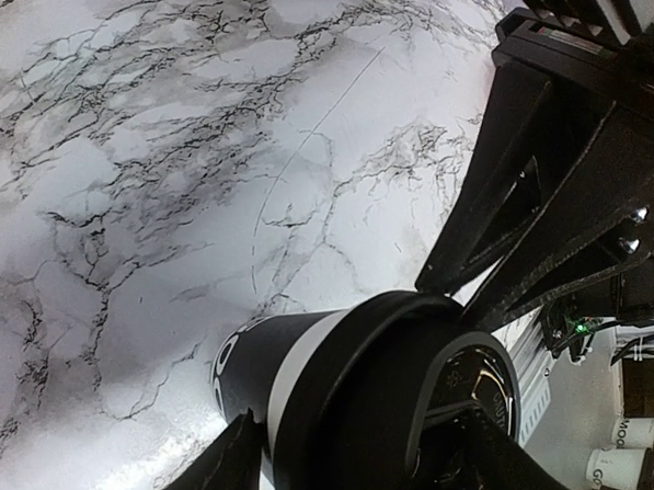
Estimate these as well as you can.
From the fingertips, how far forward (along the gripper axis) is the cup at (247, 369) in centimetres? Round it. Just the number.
3
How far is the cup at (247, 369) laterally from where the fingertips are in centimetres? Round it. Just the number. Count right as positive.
-4
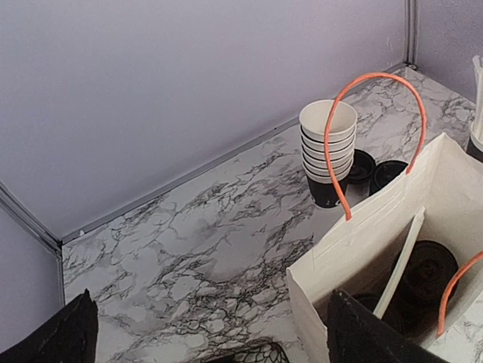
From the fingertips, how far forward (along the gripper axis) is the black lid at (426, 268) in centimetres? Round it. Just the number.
12
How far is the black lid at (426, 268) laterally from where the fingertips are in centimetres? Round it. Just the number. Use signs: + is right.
25
